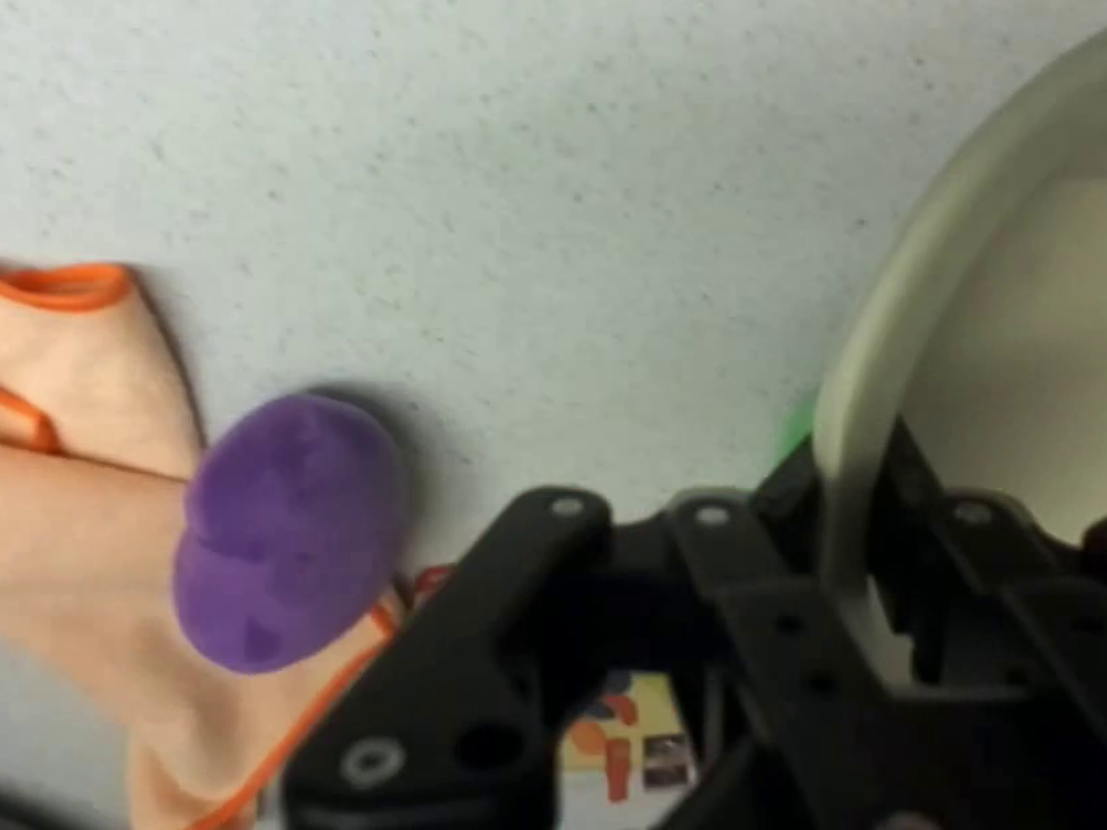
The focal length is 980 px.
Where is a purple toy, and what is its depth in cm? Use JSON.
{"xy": [289, 531], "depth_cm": 29.7}
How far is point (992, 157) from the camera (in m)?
0.13
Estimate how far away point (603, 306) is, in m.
0.33
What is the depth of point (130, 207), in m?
0.30
